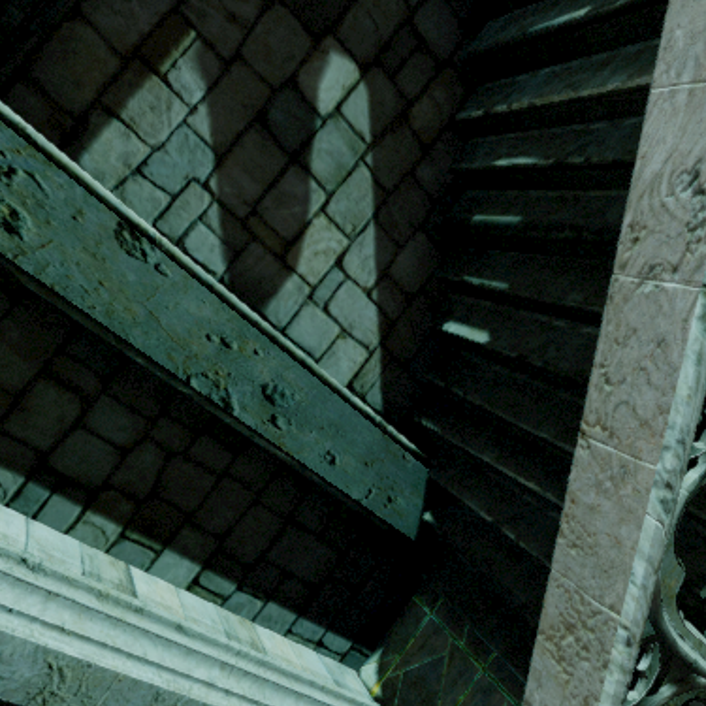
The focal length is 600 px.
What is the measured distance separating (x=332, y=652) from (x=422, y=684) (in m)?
0.95

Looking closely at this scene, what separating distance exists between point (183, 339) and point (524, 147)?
243 centimetres

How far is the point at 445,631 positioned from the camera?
4.48 m

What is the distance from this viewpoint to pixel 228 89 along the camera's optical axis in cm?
364

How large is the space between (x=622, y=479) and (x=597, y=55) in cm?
261

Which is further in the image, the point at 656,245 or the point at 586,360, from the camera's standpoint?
the point at 586,360

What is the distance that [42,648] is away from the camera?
2.94 metres

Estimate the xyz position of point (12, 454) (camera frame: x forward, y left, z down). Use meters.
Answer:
(3.57, 2.00, 0.60)

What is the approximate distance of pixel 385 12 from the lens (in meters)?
3.97

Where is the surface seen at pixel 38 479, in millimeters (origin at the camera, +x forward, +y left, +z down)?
(3652, 1898, 768)

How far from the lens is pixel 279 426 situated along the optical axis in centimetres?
402

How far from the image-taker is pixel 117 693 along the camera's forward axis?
3170 mm

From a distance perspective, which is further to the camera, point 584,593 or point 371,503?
point 371,503

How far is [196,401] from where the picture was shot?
3.73 m

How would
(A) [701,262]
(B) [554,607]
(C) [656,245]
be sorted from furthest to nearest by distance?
(B) [554,607]
(C) [656,245]
(A) [701,262]

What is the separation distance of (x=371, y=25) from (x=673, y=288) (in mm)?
2948

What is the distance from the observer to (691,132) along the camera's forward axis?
1812 mm

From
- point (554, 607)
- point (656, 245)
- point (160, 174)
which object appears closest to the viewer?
point (656, 245)

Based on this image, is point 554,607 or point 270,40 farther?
point 270,40

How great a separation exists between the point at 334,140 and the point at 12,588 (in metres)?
3.17

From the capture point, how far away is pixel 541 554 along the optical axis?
360 centimetres

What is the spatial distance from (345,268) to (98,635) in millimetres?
2691

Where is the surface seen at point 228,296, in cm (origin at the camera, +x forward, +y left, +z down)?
(366, 75, -33)
